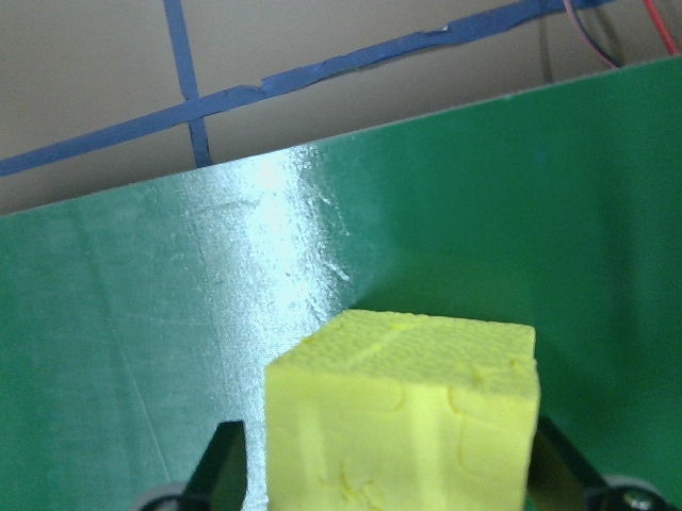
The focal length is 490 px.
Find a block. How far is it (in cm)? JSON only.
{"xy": [411, 419], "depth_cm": 10.9}
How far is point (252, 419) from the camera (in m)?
0.183
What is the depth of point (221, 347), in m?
0.182
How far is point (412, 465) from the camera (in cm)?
11.1
